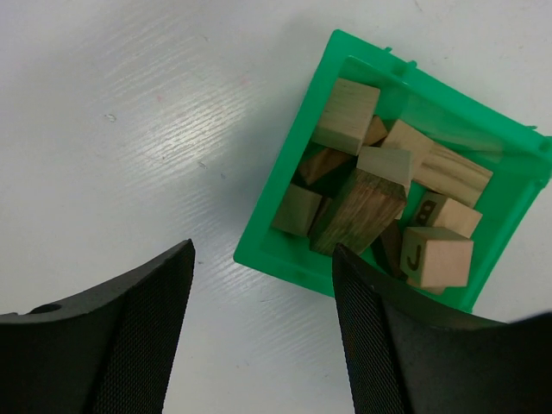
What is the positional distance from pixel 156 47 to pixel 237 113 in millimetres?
65

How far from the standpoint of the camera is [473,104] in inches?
6.41

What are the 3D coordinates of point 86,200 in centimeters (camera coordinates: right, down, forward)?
(-12.8, -0.6, 22.9)

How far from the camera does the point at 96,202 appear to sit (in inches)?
9.05

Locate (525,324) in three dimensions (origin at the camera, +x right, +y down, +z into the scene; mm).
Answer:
(29, 13, 39)

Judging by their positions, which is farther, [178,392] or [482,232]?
[178,392]

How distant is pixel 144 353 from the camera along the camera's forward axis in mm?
97

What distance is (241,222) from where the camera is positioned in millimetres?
243

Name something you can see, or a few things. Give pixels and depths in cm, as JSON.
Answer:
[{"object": "green bin", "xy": [259, 254], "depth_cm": 17.0}, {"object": "tan block", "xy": [435, 257], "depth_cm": 19.7}]

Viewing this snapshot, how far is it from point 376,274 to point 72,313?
8.2 centimetres

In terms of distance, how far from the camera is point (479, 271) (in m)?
0.224

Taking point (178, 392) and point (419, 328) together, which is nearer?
point (419, 328)

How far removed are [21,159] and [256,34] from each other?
0.570 feet

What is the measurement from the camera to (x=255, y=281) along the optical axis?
0.833 feet

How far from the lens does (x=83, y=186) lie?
22.7 centimetres

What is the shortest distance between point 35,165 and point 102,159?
0.043 meters

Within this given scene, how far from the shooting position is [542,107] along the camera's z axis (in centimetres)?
24.7

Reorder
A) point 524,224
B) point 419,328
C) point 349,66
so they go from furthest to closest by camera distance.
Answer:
point 524,224, point 349,66, point 419,328
